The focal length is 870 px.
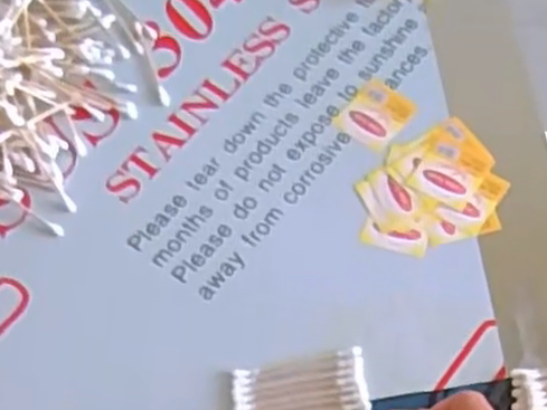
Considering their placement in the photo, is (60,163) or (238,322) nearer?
(238,322)

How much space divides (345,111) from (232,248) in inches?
4.67

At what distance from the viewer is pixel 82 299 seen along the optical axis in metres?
0.525

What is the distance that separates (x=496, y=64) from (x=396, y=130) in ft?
0.268

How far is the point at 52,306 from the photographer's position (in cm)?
52.7

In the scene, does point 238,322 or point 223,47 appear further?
point 223,47

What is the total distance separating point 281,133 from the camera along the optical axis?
1.860 ft

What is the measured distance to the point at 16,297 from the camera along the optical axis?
0.534 m

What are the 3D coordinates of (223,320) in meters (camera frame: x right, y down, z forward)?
(-0.029, 0.067, 0.508)

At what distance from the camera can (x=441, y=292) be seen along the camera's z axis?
1.626 ft

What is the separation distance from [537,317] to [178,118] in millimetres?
263

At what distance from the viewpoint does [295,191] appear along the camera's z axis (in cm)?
54.3

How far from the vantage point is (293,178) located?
550 millimetres

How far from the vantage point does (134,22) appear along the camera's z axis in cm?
62.5

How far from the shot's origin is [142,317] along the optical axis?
516 mm

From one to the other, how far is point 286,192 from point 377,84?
3.86 inches

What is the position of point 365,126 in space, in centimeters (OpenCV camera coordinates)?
(5.9, -4.9, 56.0)

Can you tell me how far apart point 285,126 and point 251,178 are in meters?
0.043

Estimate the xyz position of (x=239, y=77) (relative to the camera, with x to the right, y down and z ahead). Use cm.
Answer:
(-2.1, -8.4, 59.5)

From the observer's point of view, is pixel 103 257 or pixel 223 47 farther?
pixel 223 47

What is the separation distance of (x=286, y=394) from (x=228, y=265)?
92 mm
